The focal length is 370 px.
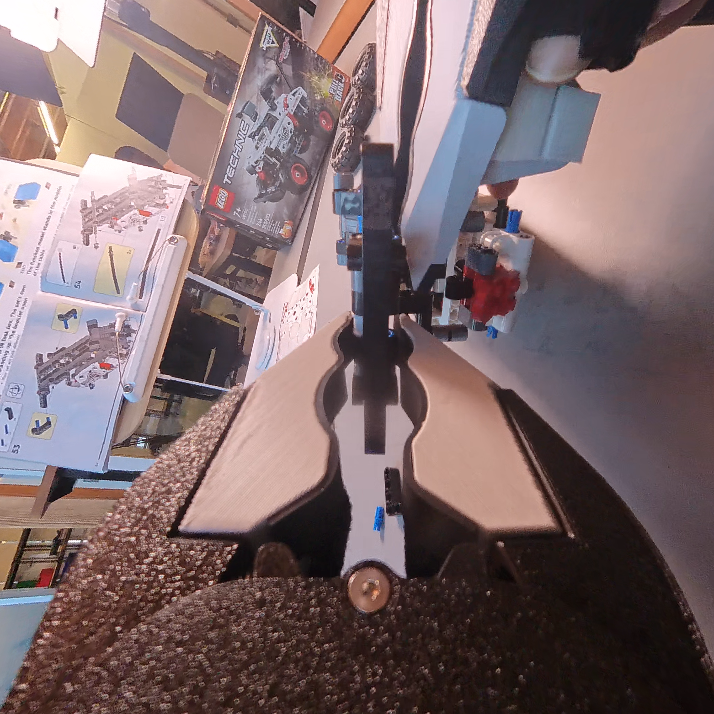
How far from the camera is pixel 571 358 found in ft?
0.541

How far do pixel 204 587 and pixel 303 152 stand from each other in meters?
0.625

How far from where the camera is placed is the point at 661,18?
11.4cm

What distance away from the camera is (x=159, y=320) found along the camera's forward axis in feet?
1.559

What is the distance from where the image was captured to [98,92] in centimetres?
359.7

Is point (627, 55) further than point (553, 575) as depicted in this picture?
Yes

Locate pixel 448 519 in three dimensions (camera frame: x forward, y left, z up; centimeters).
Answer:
(6.7, -1.7, -3.0)

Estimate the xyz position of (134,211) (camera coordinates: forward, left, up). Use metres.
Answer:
(0.491, 0.282, 0.186)

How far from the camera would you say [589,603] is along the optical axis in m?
0.052

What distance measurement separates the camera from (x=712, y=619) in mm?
106

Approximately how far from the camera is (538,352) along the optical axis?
7.11 inches

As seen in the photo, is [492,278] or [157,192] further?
[157,192]

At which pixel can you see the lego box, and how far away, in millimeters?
(273, 137), 552 millimeters

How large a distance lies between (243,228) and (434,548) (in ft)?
2.020

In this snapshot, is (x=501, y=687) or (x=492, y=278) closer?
(x=501, y=687)

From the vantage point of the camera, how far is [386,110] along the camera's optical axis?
0.455 ft

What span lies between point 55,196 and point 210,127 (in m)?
1.647

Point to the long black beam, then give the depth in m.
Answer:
(375, 222), 0.101 m

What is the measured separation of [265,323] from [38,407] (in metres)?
0.298

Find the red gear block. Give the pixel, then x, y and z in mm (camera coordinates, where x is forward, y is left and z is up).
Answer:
(492, 294), at (135, -51, 24)
